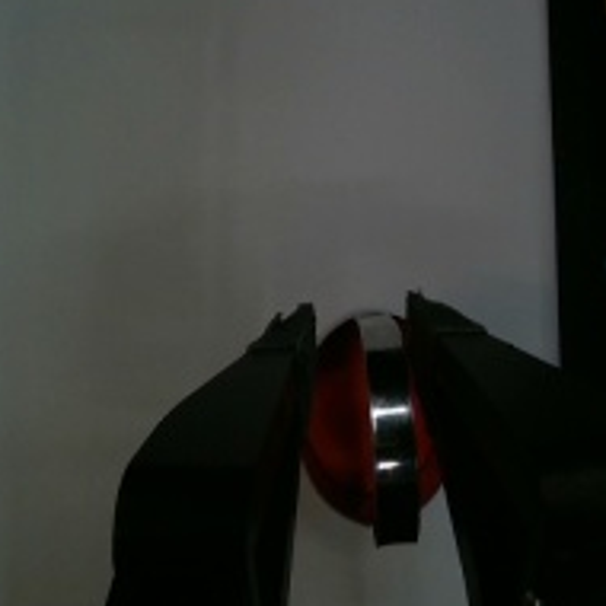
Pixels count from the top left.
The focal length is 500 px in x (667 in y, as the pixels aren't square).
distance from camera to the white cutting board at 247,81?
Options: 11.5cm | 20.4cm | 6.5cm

20.4cm

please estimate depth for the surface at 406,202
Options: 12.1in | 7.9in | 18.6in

7.9in

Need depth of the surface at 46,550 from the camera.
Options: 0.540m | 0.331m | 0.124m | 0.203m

0.203m

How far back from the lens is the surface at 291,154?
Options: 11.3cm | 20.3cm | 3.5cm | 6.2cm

20.3cm

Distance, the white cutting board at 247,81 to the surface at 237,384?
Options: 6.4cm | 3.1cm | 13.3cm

13.3cm

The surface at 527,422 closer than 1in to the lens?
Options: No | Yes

No

